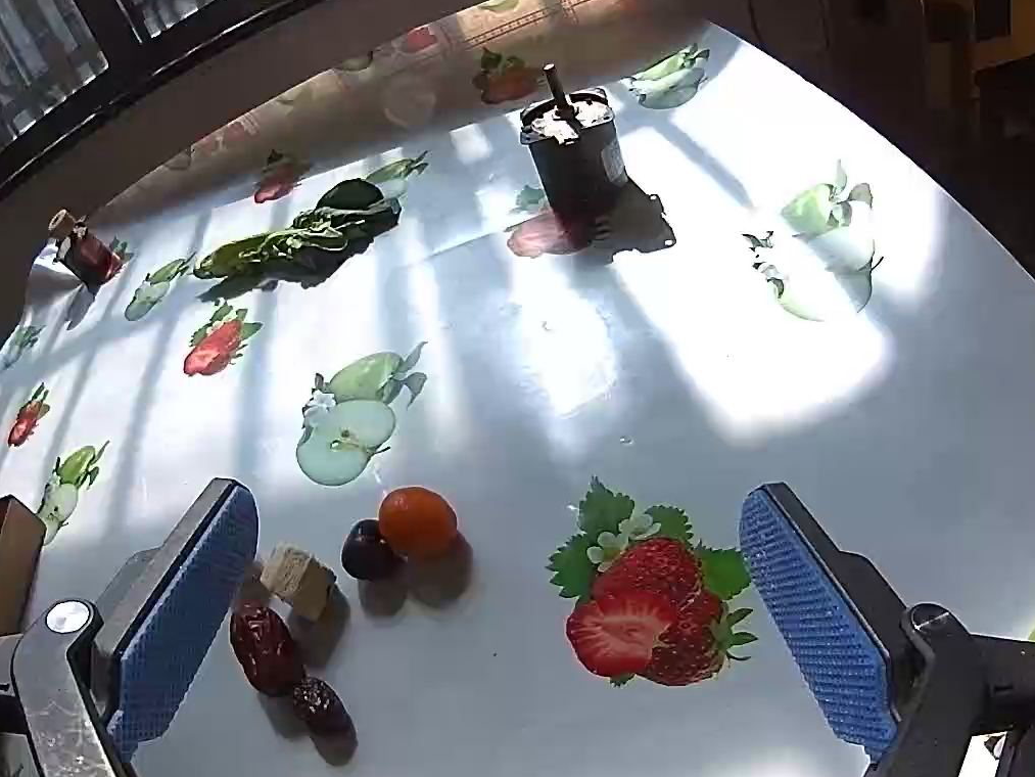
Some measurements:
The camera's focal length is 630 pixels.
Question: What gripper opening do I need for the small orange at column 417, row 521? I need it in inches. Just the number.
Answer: 1.3

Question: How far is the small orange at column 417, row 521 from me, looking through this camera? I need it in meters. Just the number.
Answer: 0.240

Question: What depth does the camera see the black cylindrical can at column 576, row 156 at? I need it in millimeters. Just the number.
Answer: 374

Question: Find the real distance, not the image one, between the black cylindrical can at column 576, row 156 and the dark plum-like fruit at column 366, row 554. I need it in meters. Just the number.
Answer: 0.256

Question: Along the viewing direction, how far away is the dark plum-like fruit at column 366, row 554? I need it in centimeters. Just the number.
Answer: 24.2

